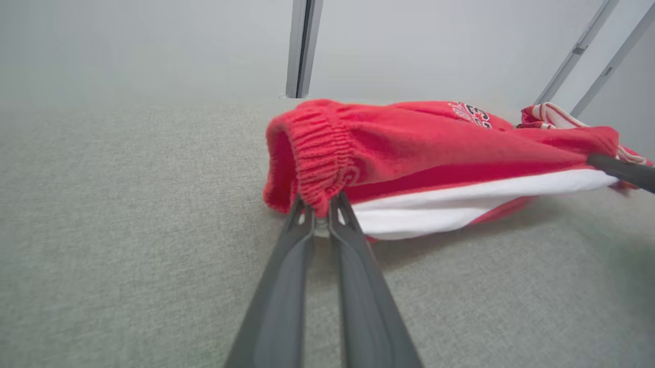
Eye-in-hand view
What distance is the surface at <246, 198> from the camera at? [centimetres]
19.0 cm.

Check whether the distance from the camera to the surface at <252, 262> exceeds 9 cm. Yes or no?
Yes.

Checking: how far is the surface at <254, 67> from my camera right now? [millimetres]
593 mm.

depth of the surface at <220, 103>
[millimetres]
332 mm.

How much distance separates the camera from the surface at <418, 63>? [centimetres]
74.8 cm.

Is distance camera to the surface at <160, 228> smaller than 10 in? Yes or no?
Yes.

